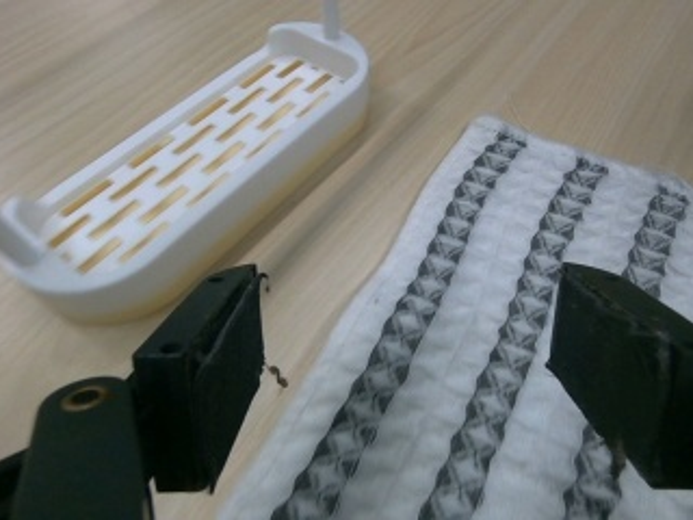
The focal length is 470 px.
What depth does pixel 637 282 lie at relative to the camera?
16.3 cm

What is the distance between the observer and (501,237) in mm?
176

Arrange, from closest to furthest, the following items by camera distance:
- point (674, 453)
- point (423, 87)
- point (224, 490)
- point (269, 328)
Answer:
point (674, 453)
point (224, 490)
point (269, 328)
point (423, 87)

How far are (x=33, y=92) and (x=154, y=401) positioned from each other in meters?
0.238

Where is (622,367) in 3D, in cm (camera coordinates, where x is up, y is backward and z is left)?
(-1.7, -7.3, -4.4)

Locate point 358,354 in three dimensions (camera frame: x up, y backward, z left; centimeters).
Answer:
(-3.1, -15.5, -0.4)

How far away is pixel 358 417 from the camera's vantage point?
0.143 metres

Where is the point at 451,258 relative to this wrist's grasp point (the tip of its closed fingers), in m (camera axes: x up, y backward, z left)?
(0.007, -0.060, -0.022)

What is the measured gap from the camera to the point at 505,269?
16.8 cm

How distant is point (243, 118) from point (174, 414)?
6.38 inches

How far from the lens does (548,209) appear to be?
0.183 m

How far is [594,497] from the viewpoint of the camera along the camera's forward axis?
126mm

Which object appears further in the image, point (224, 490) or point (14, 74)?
point (14, 74)

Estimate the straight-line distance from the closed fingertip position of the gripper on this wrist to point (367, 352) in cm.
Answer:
5.1

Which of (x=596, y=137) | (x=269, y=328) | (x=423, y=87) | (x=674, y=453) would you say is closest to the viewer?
(x=674, y=453)

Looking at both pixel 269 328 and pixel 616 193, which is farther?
pixel 616 193

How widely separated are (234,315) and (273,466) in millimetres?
74

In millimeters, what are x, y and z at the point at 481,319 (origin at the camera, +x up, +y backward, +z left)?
(-20, -158, -47)

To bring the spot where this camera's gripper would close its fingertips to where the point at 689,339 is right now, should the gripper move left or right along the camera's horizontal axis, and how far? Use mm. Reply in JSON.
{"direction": "right", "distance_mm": 33}

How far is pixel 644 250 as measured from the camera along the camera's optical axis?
0.559 ft

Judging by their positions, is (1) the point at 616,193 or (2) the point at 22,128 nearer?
(1) the point at 616,193

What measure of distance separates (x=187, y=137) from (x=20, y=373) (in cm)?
10.6

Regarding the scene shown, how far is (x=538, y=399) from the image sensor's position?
142 mm

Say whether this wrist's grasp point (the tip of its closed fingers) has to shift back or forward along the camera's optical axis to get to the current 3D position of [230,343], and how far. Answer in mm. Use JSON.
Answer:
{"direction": "back", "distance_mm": 31}

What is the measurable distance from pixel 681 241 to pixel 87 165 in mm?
233

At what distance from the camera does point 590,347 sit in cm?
8.2

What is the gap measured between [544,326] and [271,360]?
9.2 centimetres
